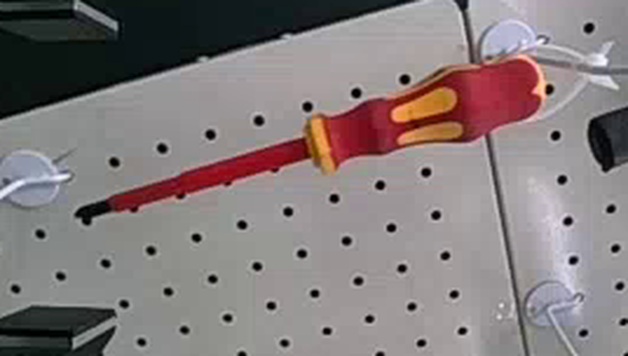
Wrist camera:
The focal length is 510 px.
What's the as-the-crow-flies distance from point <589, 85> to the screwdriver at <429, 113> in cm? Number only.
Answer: 15.5
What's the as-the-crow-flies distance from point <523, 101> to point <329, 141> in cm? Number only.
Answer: 7.9
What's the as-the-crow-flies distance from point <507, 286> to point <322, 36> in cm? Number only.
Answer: 20.3
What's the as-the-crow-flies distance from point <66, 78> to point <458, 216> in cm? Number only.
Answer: 24.8
